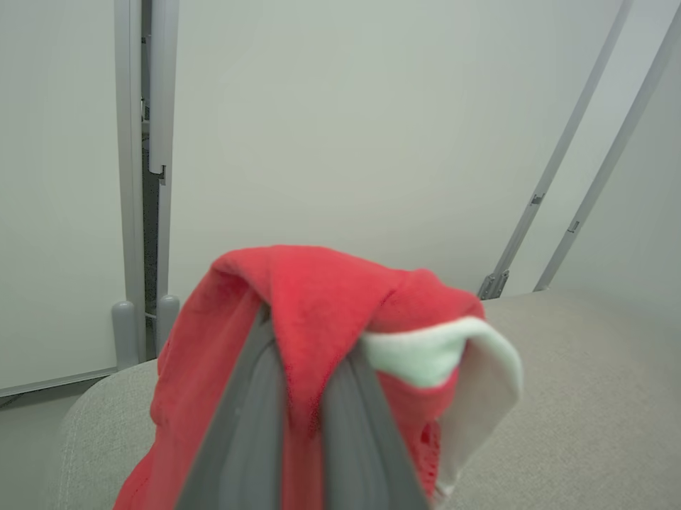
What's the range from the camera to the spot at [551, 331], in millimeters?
634
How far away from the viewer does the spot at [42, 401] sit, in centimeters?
62.9
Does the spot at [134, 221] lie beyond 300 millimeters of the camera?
yes
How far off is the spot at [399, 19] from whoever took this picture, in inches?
23.1
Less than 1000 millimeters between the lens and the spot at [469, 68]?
yes
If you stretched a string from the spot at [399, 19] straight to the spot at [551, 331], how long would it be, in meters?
0.598
